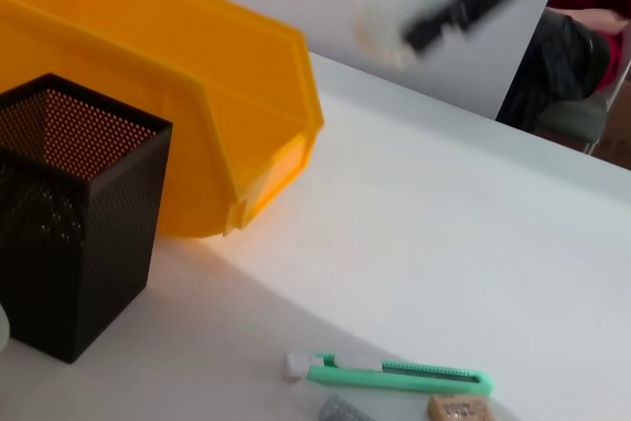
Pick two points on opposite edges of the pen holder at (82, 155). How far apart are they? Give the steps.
Real size: about 13.3 cm
Opposite edges: (86, 88), (86, 348)
Size in pixels = 348 - 88 = 260 px
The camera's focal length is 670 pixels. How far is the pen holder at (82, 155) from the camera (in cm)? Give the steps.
Distance = focal length * real size / size in pixels = 670 * 13.3 / 260 = 34.3 cm
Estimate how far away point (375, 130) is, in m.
0.68
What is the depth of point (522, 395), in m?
0.41
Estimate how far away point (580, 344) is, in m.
0.47
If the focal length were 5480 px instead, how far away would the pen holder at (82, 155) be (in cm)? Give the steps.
Distance = focal length * real size / size in pixels = 5480 * 13.3 / 260 = 280.3 cm
